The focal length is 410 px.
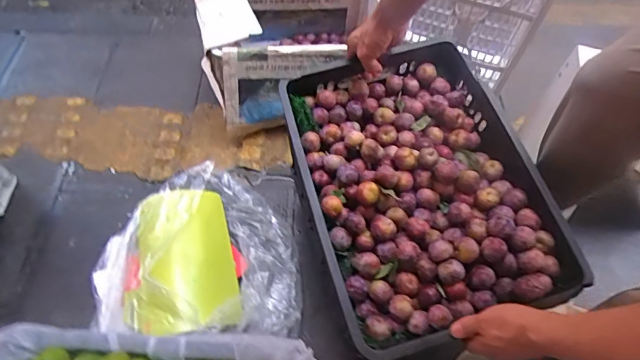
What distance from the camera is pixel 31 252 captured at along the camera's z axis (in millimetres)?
1006

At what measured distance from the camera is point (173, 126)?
121.1 centimetres

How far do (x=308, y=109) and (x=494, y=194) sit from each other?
1.119ft

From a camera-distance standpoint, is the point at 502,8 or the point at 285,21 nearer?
the point at 502,8

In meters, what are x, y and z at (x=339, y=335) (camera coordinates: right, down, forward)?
(0.040, 0.330, 0.884)

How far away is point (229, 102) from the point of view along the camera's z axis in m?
1.051

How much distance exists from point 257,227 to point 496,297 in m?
0.594

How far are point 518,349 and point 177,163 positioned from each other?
3.067 feet

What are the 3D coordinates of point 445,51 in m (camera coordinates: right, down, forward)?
(0.234, -0.241, 0.787)

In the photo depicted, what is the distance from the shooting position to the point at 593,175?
620 millimetres

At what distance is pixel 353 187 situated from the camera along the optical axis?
67.8cm

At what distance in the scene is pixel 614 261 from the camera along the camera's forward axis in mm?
1075

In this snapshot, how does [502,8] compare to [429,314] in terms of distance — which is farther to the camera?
[502,8]

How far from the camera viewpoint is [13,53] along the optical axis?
4.556 ft

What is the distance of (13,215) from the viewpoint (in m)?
1.068

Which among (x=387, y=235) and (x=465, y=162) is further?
(x=465, y=162)

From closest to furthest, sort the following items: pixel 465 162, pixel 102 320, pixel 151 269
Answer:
pixel 465 162 → pixel 151 269 → pixel 102 320

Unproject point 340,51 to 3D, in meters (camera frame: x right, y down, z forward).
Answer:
(0.050, -0.317, 1.028)

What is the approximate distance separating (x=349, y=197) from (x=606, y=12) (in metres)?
1.347

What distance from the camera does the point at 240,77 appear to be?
1.027 metres

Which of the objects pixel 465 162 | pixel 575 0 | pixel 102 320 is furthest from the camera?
pixel 575 0

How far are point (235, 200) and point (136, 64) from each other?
0.692 m

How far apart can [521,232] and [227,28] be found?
2.719ft
